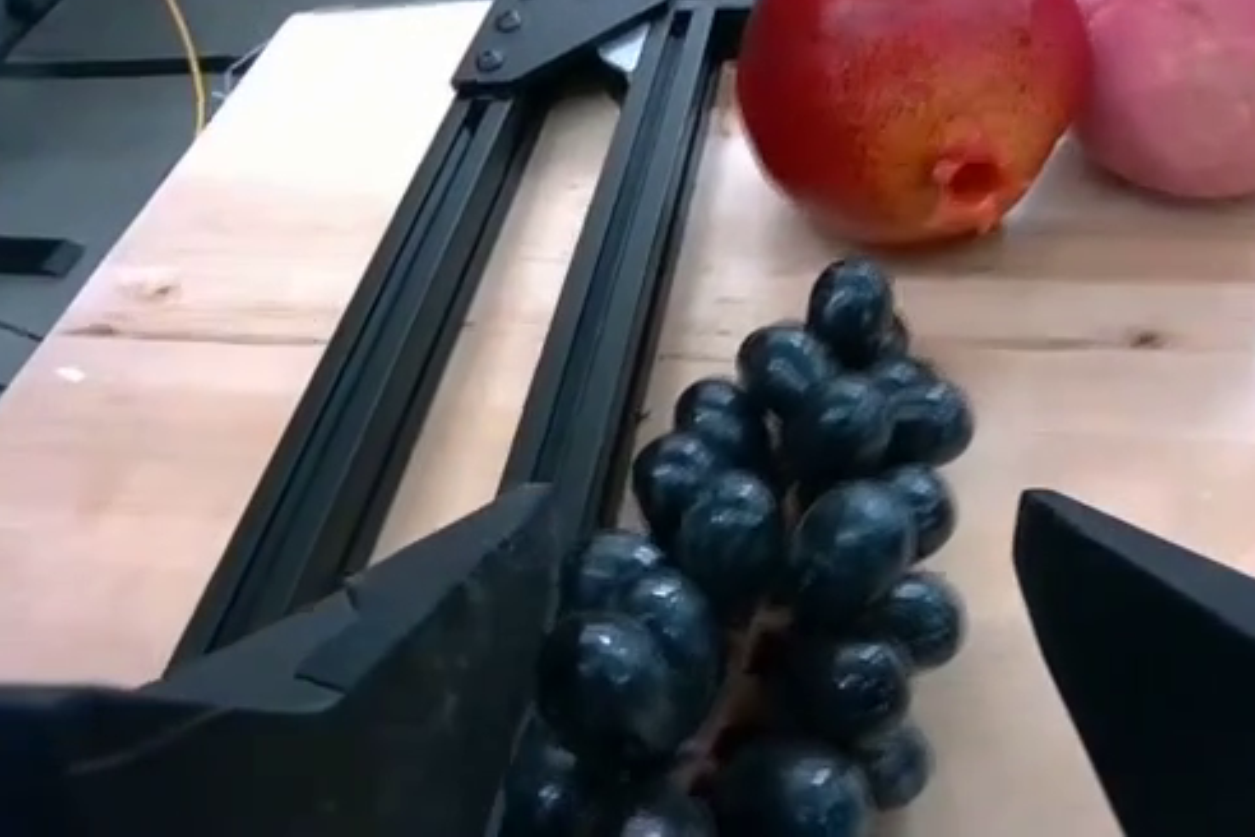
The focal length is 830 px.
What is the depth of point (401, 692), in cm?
6.5
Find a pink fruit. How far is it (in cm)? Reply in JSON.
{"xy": [1246, 47], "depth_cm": 17.1}
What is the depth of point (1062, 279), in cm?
20.5
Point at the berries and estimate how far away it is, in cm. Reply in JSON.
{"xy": [608, 669], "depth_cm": 11.5}
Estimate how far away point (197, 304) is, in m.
0.242
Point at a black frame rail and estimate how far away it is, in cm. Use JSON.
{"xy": [605, 297], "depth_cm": 20.3}
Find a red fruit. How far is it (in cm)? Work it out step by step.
Location: (911, 72)
Opposite edges: (738, 82), (1087, 82)
Size in pixels = 1087 − 738 = 349 px
Real size ≈ 7.9 cm
Distance from the camera = focal length × real size / size in pixels = 830 × 7.9 / 349 = 18.8 cm
